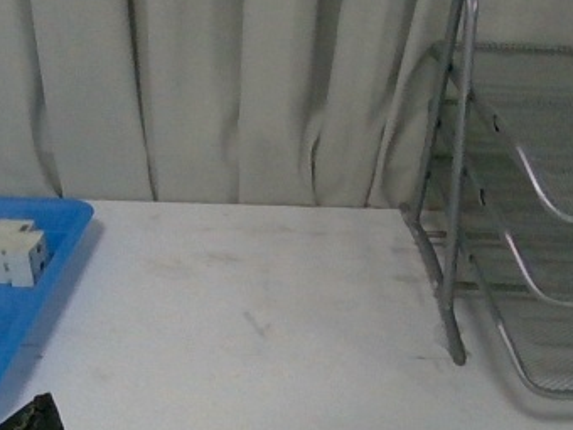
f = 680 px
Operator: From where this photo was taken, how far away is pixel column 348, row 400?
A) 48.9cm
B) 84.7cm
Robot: A
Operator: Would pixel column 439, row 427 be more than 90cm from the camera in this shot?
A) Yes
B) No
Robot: B
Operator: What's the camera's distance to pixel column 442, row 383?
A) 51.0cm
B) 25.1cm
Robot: A
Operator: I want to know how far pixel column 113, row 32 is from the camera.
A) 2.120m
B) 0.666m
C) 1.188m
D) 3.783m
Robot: B
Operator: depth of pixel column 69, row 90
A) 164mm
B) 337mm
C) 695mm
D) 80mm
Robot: C
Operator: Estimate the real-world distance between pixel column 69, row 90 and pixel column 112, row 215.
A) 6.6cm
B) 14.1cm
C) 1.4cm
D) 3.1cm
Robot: B
